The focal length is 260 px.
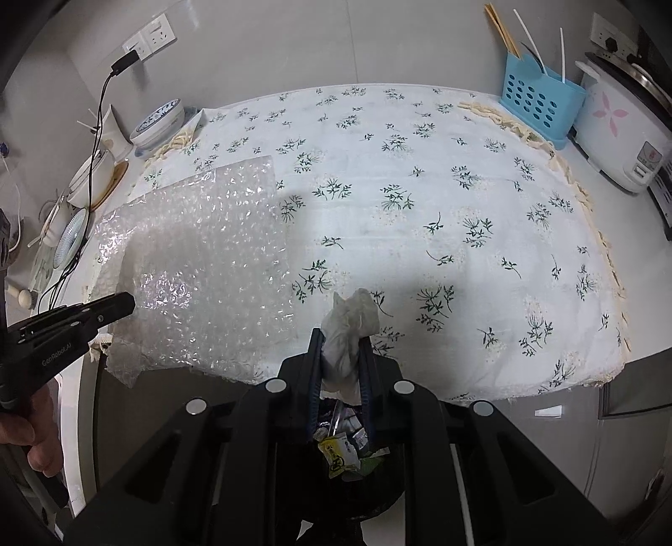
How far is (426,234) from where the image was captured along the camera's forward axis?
25.9 centimetres

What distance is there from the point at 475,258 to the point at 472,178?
121mm

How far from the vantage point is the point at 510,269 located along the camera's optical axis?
0.746 feet

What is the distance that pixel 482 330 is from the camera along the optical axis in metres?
0.20

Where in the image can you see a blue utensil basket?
(542, 101)

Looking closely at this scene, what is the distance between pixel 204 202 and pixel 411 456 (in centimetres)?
21.5

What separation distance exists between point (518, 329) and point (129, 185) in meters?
0.76

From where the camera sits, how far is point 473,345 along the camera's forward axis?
20.2cm

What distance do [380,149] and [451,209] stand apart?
0.448 feet

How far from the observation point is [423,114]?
0.36 m

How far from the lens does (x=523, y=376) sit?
18.2 centimetres

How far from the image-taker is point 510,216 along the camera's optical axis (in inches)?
10.01

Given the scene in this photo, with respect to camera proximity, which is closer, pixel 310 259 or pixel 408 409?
pixel 408 409

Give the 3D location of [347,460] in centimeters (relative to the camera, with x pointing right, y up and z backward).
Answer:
(1.1, -40.7, -46.0)

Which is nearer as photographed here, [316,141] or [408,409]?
[408,409]

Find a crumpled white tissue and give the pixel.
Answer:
(351, 332)

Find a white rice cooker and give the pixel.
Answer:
[622, 135]

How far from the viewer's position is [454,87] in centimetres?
40.9

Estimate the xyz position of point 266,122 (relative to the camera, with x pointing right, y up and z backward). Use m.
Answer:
(-0.143, 0.283, -0.412)

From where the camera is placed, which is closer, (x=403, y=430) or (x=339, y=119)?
(x=403, y=430)

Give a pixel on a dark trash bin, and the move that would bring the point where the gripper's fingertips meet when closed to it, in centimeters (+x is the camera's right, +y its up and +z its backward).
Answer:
(345, 454), offset (0.4, -35.8, -33.9)
